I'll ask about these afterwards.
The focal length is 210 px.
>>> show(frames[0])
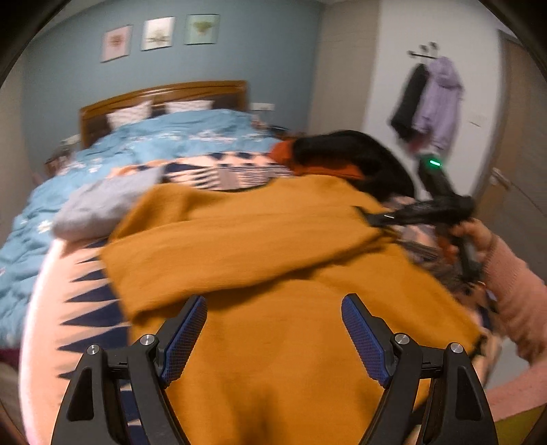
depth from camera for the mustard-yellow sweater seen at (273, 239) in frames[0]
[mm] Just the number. 275
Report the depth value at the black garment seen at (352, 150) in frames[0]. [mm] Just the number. 473
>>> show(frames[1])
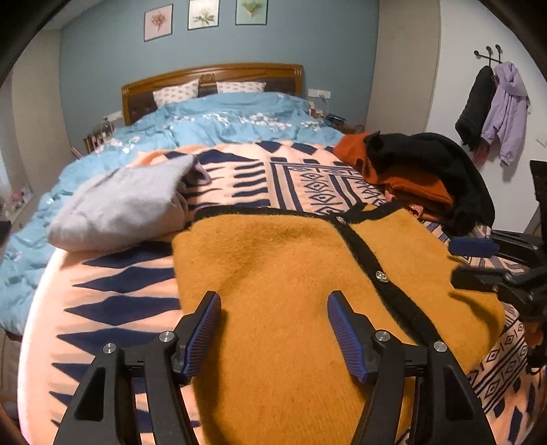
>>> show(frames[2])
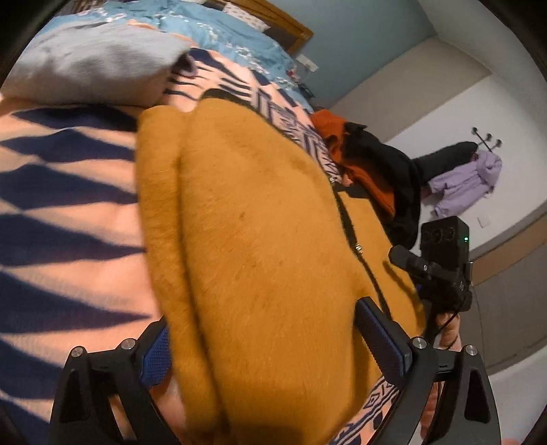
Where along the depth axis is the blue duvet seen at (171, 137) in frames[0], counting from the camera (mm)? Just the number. 1029
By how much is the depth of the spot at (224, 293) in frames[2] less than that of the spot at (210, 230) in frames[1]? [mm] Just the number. 83
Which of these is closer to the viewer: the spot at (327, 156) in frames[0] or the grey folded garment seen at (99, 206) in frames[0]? grey folded garment seen at (99, 206) in frames[0]
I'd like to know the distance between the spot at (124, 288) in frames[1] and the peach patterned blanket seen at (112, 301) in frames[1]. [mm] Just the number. 22
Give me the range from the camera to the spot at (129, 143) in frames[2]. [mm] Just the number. 121
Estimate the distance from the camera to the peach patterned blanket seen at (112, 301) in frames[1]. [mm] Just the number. 171
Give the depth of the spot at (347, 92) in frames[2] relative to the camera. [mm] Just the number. 1982
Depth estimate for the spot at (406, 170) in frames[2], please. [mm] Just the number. 381
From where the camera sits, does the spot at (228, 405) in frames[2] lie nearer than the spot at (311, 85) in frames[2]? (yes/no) Yes.
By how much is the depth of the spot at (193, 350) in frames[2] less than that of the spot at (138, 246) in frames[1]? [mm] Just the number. 139
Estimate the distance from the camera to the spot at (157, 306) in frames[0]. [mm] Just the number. 177
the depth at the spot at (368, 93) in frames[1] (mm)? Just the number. 1868
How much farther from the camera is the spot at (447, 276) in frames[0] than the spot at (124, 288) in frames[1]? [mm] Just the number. 104
